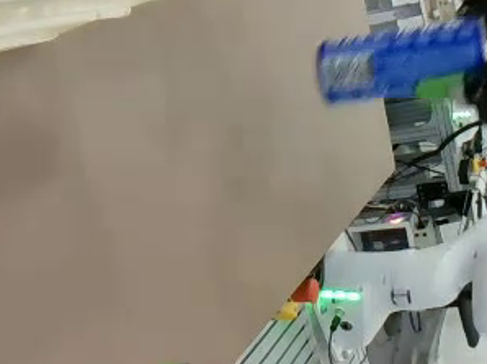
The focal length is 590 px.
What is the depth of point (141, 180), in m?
0.48
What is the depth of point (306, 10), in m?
0.85
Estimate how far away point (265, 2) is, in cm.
72.6
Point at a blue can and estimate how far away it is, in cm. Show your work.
Location: (381, 62)
Edge pixels: (317, 76), (483, 51)
Span in the image = √((483 − 317)² + (76 − 51)²) = 168 px
Real span ≈ 13.3 cm
Depth = focal length × real span / span in the image = 590 × 13.3 / 168 = 46.7 cm
